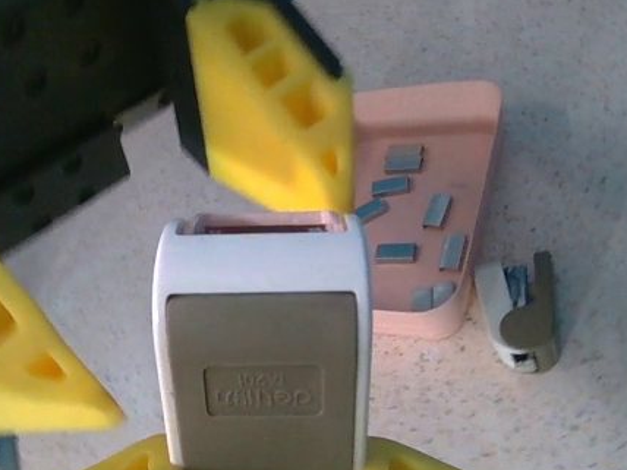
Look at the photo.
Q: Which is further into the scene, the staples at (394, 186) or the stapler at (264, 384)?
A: staples
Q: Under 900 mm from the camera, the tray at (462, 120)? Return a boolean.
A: true
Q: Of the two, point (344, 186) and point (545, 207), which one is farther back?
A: point (545, 207)
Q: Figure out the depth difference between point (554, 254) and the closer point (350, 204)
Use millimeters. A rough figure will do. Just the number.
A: 214
